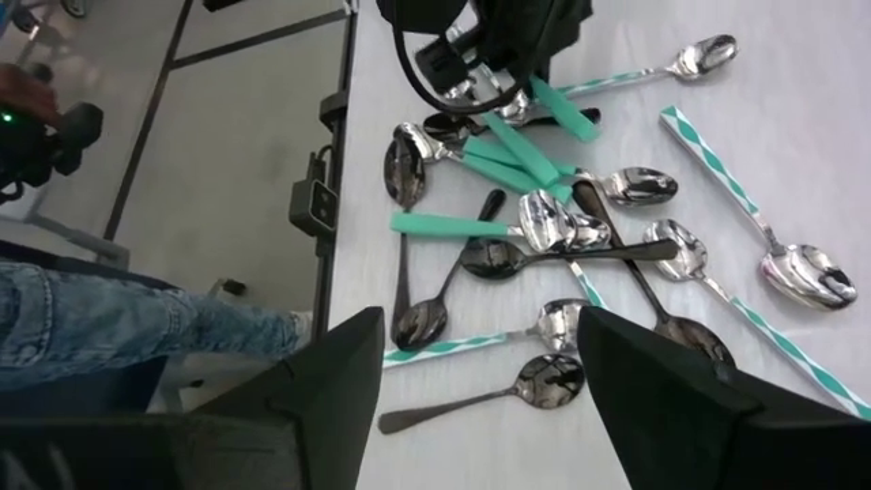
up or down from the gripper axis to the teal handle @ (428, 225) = Down.
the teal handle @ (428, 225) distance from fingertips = 302 mm.
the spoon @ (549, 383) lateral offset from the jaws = Right 73 mm.
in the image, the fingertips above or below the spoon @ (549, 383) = Above.
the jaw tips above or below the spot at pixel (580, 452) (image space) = Above.
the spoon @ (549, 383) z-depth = 329 mm.
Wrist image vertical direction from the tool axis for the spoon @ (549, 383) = Down.
